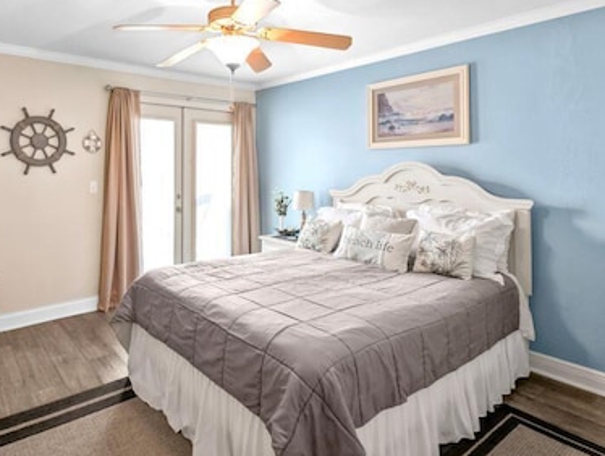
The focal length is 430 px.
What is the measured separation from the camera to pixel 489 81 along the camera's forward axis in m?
3.51

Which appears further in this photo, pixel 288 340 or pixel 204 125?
pixel 204 125

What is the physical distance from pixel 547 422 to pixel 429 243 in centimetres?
120

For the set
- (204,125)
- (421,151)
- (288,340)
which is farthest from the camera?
(204,125)

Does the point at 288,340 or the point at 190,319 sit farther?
the point at 190,319

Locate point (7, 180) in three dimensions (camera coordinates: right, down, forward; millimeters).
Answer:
(-2662, -429, 3458)

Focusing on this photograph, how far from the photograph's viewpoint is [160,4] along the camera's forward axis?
2.61 metres

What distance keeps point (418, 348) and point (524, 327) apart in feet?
4.87

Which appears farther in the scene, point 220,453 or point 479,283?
point 479,283

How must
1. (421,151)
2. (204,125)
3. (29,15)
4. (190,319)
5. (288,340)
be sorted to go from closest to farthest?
(288,340) < (190,319) < (29,15) < (421,151) < (204,125)

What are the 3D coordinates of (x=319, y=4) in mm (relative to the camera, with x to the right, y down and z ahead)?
(93, -1497, 2806)

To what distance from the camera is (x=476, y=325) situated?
8.64 feet

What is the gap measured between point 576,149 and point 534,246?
28.4 inches

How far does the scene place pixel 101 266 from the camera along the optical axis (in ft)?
13.5

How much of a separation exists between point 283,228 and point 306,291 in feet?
7.77

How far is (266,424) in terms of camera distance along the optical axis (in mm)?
1805

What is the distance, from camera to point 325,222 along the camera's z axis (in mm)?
3848

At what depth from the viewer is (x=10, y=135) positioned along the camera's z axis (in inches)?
135

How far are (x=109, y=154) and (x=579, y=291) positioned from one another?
402cm

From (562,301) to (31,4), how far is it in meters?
4.15

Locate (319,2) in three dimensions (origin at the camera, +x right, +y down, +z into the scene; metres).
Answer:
(0.09, -1.49, 2.78)

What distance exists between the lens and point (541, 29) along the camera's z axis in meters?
3.23

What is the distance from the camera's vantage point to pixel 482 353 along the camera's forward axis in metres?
2.73
